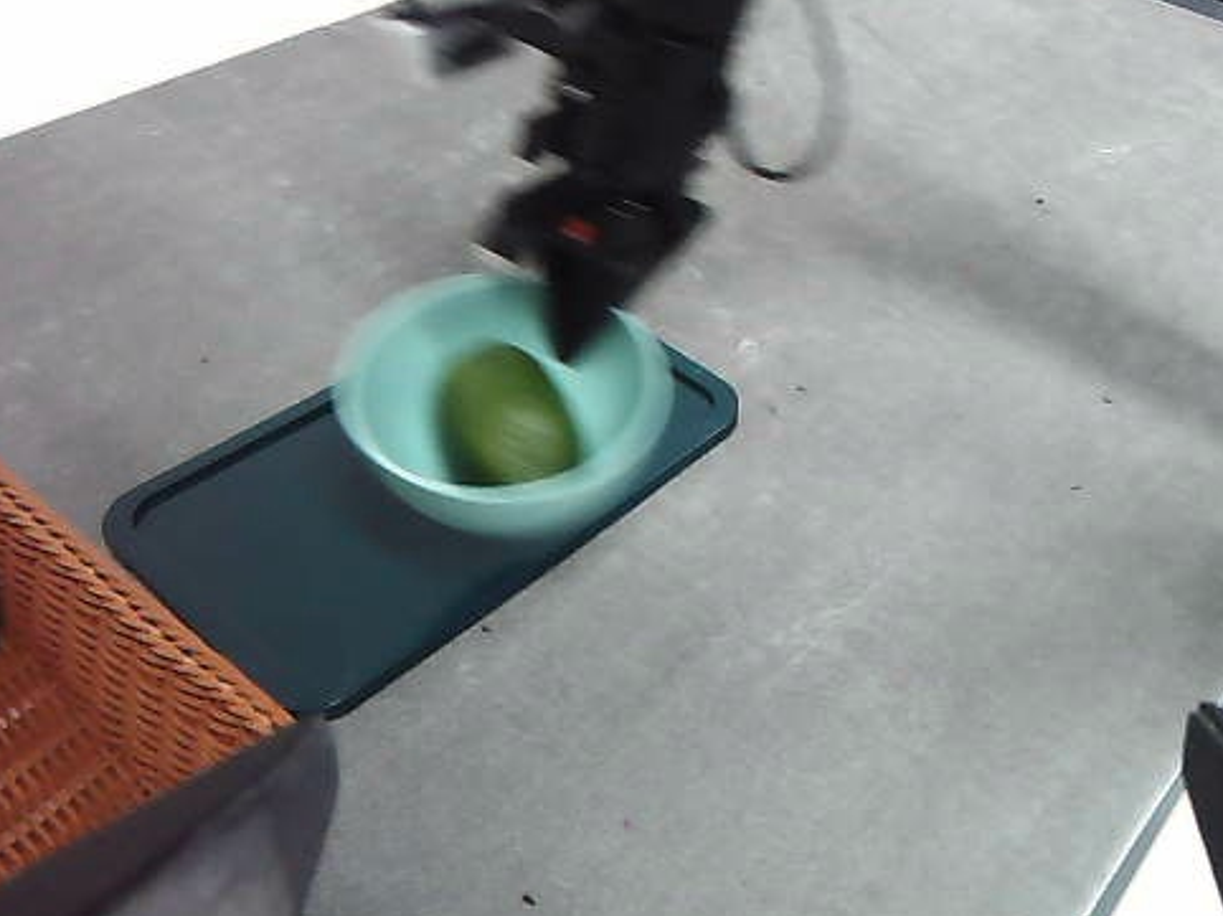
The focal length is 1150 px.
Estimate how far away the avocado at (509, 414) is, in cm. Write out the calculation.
True size ≈ 5.6 cm
Opposite edges: (443, 441), (558, 395)
Apparent size = √((558 - 443)² + (441 - 395)²) = 124 px
Distance = focal length × true size / apparent size = 1150 × 5.6 / 124 = 51.9 cm
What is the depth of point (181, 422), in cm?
57.6
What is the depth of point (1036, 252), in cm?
72.8
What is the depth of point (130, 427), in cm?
57.1
